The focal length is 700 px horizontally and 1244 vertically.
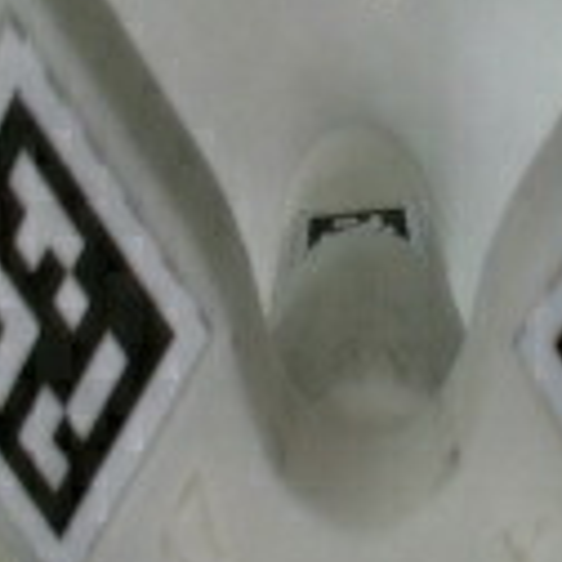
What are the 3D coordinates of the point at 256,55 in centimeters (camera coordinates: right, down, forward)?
(-0.6, -3.2, 17.8)

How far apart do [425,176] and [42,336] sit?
0.405 ft

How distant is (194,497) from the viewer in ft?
0.245

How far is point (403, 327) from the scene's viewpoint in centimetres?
9.7

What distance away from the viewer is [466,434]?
0.071 meters

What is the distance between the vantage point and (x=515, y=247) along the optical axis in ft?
0.223

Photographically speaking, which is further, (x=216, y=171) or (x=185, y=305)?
(x=216, y=171)

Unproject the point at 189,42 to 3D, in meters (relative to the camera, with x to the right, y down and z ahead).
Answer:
(-0.023, -0.034, 0.179)

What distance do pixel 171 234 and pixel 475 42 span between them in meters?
0.121

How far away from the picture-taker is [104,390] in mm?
74

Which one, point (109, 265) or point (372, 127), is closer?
point (109, 265)

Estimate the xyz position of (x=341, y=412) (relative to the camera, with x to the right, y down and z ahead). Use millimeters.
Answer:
(7, 9, 86)

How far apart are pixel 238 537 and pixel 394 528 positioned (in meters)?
0.017

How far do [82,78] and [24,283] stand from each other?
0.044 ft

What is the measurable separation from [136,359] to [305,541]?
2.1cm

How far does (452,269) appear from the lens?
18.3cm

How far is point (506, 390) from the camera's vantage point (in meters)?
0.068

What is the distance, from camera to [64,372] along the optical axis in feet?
0.243

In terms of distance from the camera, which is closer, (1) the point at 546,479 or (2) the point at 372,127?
(1) the point at 546,479

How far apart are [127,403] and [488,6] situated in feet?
0.411

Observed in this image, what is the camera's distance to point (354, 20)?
0.174 meters
